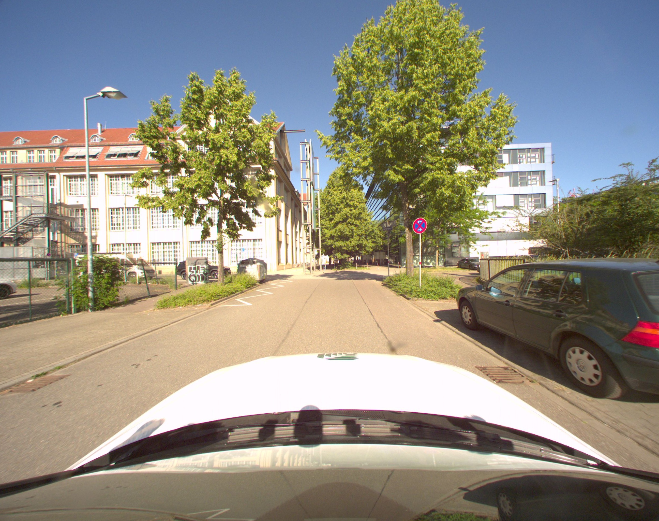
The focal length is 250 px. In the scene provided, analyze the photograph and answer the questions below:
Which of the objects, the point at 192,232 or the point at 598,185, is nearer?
the point at 598,185

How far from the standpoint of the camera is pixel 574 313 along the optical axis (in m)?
2.86

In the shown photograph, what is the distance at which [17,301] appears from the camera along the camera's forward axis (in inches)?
474

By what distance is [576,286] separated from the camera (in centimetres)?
296

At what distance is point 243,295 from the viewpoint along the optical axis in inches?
446

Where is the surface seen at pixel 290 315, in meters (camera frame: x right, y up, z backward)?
(-1.20, -1.55, -6.85)

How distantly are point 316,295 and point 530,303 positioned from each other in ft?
25.2

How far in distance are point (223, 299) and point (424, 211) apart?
9660mm

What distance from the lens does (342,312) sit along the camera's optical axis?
280 inches

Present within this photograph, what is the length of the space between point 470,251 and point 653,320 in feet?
102

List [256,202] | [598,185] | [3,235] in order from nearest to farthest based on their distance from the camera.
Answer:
[256,202]
[598,185]
[3,235]

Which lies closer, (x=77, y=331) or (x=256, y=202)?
(x=77, y=331)

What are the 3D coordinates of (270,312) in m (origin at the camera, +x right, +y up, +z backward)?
(-1.94, -1.60, -7.53)

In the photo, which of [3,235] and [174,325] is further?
[3,235]

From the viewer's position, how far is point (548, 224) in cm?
1092

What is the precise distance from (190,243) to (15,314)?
29.6 metres

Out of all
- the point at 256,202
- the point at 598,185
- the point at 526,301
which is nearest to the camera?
the point at 526,301

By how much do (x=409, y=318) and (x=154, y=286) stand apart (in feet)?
58.2

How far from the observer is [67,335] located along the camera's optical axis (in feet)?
18.3

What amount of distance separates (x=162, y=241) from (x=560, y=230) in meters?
43.0

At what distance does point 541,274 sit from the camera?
352cm

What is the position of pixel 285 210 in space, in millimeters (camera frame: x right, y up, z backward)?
(-8810, 8825, -45042)

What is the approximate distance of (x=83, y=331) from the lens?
5892 millimetres
